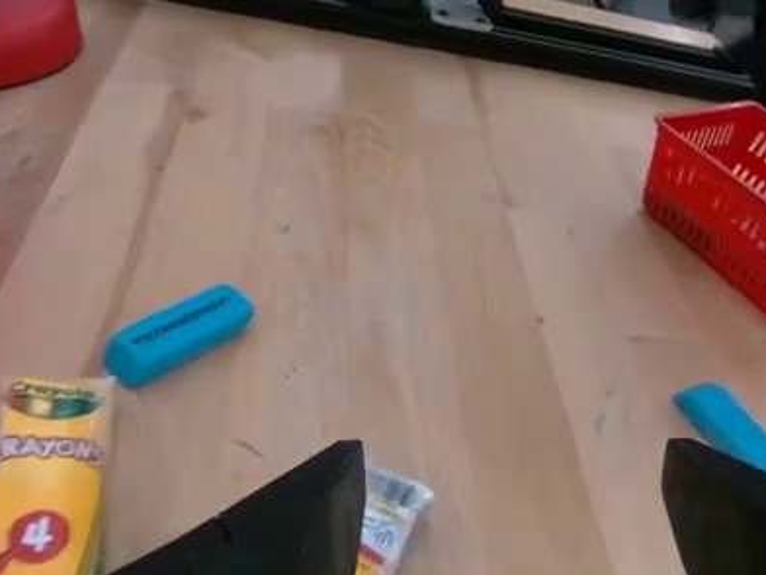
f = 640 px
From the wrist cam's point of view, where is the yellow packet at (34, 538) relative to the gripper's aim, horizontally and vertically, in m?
0.126 meters left and 0.052 meters down
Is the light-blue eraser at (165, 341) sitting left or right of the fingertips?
Left
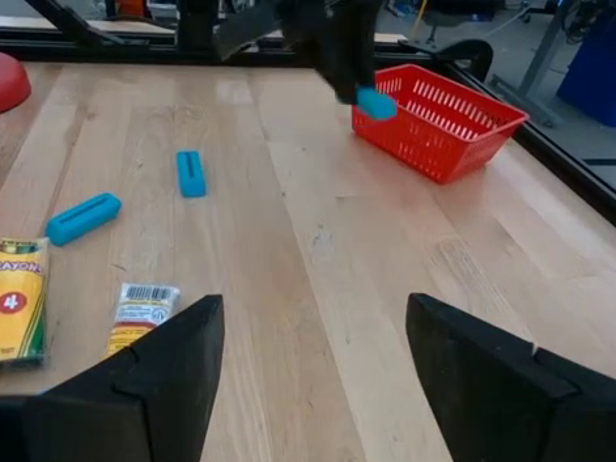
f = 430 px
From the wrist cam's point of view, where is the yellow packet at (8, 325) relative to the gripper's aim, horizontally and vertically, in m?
0.156 meters left and 0.069 meters down
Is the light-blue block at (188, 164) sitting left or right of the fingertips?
Left
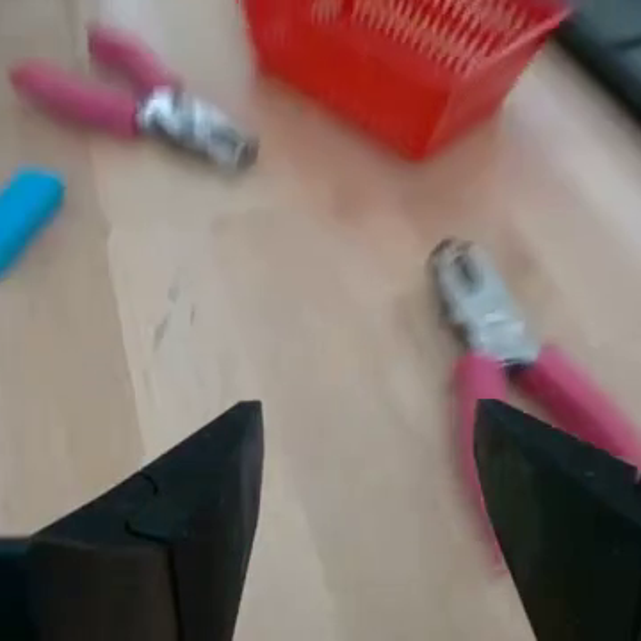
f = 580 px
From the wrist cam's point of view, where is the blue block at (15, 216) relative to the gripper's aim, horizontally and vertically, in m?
0.140 meters left and 0.013 meters up
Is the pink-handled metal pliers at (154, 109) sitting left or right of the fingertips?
Left
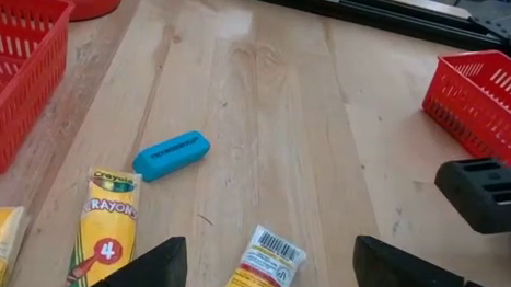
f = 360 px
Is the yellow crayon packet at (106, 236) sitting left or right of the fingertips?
Left
